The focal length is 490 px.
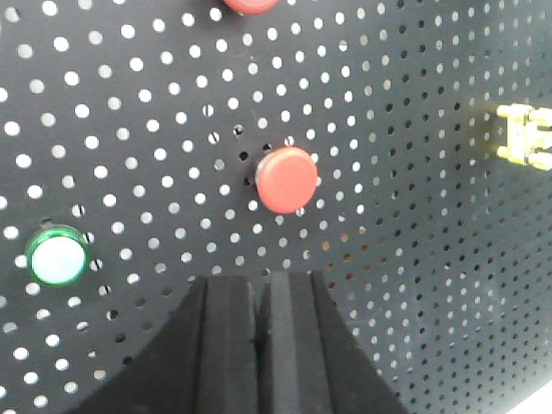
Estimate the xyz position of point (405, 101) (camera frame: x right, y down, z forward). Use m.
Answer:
(0.088, -0.072, 0.336)

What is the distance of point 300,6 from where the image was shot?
10.53 inches

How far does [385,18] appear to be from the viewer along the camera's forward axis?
30.3 cm

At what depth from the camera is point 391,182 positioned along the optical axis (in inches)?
13.64

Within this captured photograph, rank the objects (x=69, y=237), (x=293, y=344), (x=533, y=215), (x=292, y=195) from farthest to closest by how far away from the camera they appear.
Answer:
(x=533, y=215) → (x=292, y=195) → (x=69, y=237) → (x=293, y=344)

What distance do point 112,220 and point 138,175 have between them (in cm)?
2.6

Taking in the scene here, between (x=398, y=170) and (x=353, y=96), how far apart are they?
0.069 m

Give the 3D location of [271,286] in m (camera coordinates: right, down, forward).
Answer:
(-0.001, 0.016, 0.103)

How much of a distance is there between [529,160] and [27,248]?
12.80 inches

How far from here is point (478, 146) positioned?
381 millimetres

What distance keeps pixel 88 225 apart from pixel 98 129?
4.9cm

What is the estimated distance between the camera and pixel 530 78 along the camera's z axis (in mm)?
390

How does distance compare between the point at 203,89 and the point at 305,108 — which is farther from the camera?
the point at 305,108

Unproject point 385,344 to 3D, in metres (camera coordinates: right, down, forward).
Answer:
(0.084, 0.105, 0.390)

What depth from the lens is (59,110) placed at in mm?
226

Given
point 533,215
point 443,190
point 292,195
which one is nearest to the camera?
point 292,195

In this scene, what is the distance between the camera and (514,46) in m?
0.372

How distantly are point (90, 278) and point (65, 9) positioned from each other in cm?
13.2

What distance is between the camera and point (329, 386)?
0.252ft

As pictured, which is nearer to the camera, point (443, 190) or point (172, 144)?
point (172, 144)

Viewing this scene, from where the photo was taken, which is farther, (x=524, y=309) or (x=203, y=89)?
(x=524, y=309)

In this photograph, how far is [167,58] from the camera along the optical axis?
24.5 cm

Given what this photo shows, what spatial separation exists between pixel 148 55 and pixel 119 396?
0.202 meters
